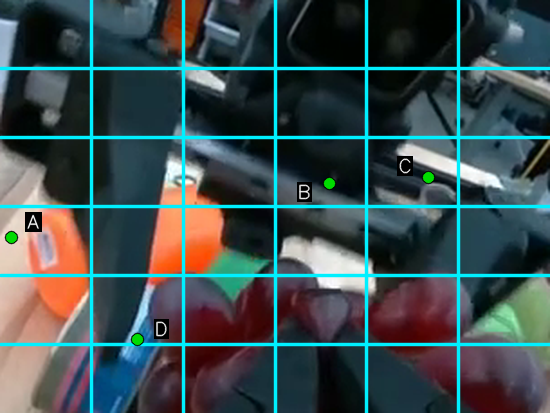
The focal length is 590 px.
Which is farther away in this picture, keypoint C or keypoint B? keypoint C
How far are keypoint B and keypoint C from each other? 23.2in
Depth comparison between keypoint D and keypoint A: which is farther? keypoint A
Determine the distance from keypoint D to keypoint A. 7.3in
